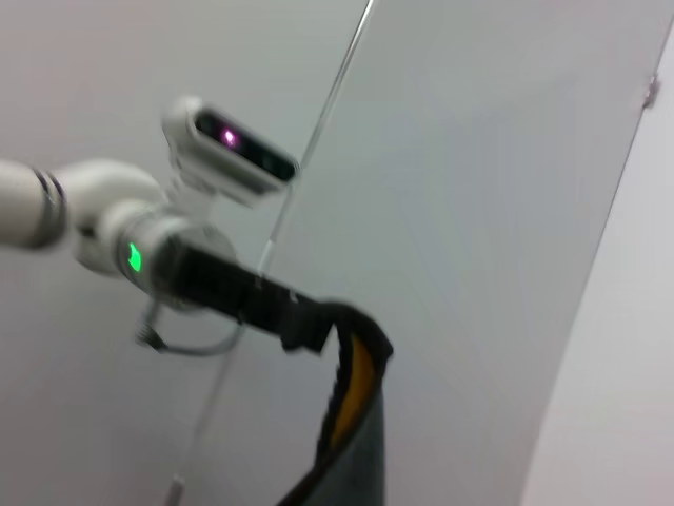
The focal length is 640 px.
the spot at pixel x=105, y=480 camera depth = 0.603 m
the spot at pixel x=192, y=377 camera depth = 0.642 m
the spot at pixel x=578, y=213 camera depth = 0.745 m
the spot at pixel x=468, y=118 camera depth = 0.714 m
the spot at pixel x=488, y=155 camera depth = 0.718 m
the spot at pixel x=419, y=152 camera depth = 0.703 m
